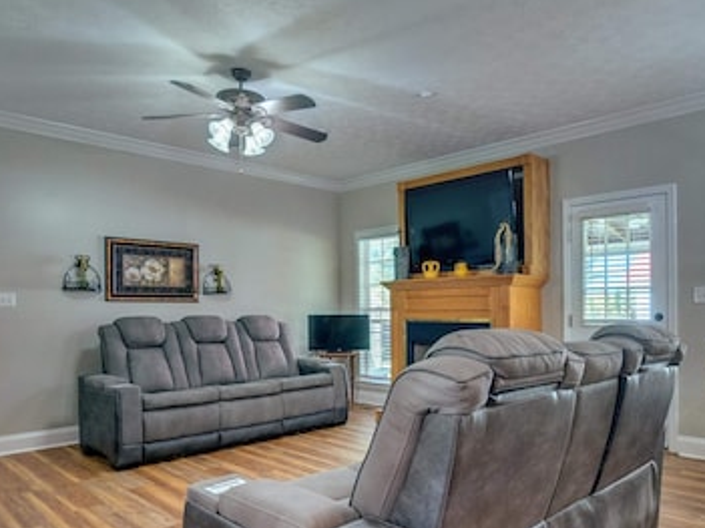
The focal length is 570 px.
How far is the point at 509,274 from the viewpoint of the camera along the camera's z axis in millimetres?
4801

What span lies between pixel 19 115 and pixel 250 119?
7.30ft

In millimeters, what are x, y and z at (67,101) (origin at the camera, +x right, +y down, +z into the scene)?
(-2026, -1145, 4386)

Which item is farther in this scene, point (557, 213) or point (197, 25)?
point (557, 213)

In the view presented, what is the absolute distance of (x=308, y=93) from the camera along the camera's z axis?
13.5ft

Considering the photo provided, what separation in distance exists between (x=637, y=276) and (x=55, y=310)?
15.4 feet

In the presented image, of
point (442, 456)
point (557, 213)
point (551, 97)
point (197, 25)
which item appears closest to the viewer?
point (442, 456)

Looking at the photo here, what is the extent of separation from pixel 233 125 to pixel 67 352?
2.62m

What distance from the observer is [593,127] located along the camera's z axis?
4625 mm

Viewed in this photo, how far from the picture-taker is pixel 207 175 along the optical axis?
585cm

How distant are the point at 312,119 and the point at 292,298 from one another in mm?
2347

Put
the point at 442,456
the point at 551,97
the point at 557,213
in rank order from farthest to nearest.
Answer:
1. the point at 557,213
2. the point at 551,97
3. the point at 442,456

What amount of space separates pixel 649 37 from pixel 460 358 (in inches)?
108

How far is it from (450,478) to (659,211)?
3.71 metres

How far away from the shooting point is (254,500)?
148cm

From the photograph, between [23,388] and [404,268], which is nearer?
[23,388]

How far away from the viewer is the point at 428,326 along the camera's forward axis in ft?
17.8

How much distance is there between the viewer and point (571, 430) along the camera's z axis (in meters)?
1.67

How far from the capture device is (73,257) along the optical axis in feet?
16.3

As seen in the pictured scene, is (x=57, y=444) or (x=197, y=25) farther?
(x=57, y=444)

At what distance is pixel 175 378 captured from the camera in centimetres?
478

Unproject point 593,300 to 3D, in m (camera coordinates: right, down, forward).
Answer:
(2.01, 0.31, 4.56)

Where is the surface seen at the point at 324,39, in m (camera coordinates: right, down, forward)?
(-0.14, -1.24, 3.33)
